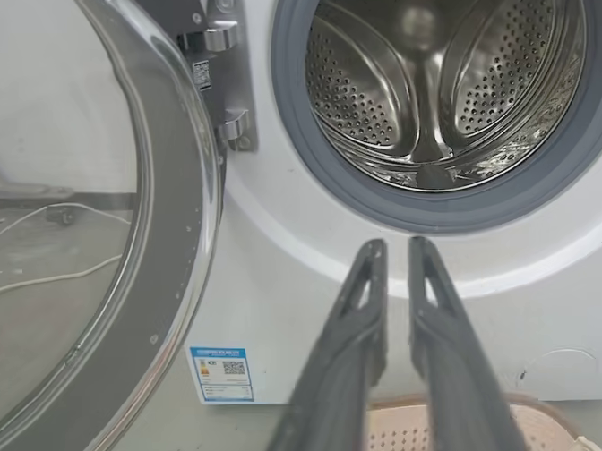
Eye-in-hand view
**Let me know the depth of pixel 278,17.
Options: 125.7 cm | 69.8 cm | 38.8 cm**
38.8 cm

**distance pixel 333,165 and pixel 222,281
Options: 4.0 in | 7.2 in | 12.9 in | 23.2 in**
7.2 in

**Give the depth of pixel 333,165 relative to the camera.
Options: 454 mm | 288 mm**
454 mm

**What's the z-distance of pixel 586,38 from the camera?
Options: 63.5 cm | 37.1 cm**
37.1 cm

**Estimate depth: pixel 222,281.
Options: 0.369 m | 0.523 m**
0.523 m

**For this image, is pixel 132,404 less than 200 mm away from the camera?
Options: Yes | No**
No

